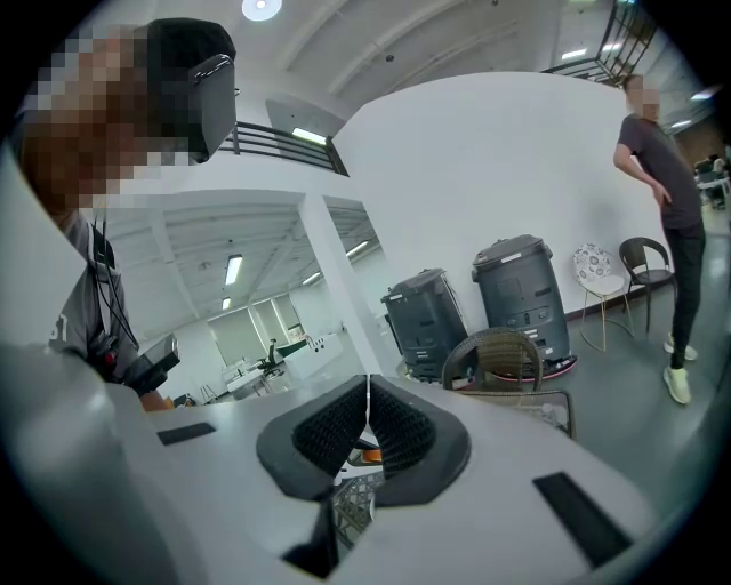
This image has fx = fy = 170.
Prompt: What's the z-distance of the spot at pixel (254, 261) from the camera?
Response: Around 3.07m

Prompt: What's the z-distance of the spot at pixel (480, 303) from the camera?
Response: Around 1.82m

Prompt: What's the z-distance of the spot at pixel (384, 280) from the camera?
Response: Around 5.47m

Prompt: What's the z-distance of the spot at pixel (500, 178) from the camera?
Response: Around 1.28m

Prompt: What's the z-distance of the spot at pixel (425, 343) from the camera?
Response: Around 1.48m

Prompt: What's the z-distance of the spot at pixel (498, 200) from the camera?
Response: Around 1.38m

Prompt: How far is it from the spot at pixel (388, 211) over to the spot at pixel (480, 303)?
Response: Around 1.64m

